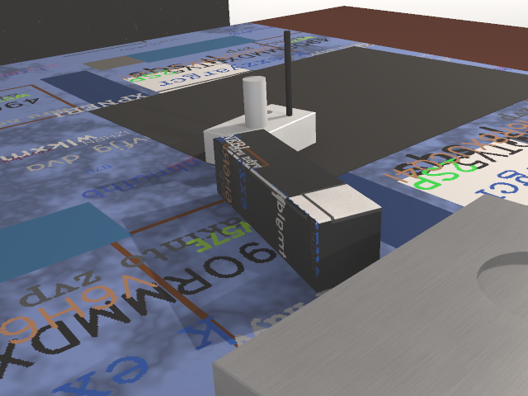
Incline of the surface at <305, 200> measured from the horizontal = 0 degrees
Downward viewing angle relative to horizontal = 25 degrees
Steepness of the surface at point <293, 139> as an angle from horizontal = 90 degrees
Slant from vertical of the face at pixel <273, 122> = 90 degrees
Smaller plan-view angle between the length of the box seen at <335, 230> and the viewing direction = 23 degrees
